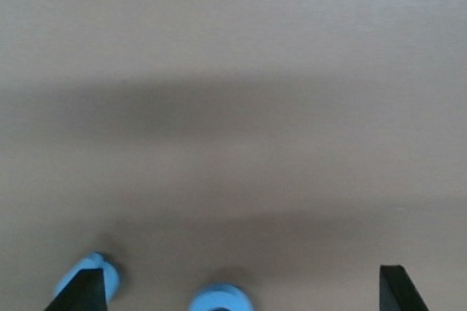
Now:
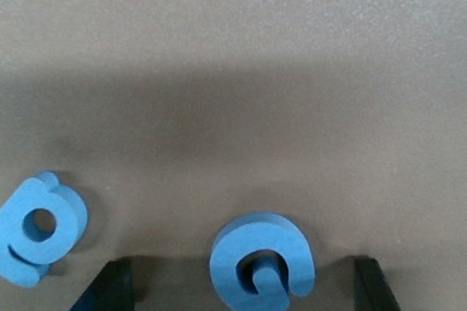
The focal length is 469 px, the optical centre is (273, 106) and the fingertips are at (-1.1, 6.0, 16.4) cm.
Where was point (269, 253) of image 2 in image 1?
[225, 308]
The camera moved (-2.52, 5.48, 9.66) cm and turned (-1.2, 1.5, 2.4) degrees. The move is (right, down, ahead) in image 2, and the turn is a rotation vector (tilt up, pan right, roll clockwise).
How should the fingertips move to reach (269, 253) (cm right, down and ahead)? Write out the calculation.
Match in image 1: (225, 308)
Lens distortion: small
With the camera's turn undone = (225, 308) rotated by (1.2, -1.5, -2.4) degrees = (221, 299)
Shift in x = 221 - 269 = -48 px
Pixels from centre = 221 - 273 = -52 px
Depth = (focal length * move right - pixels from centre * move ahead) / shift = (469 * (-2.52) - (-52) * 9.66) / (-48) = (-1181.88 - (-502.32)) / (-48) = -679.56 / (-48) = 14.2 cm
Right of the camera = (x - centre x) * depth / focal length = (269 - 273) * 14.2 / 469 = -0.1 cm
Down from the camera = (y - centre y) * depth / focal length = (253 - 106) * 14.2 / 469 = 4.5 cm
From the fingertips = (right, down, depth) - fingertips = (-0.1, 4.5, 14.2) - (-1.1, 6.0, 16.4) = (1.0, -1.5, -2.2) cm
Would closing now pinch that exact spot? maybe
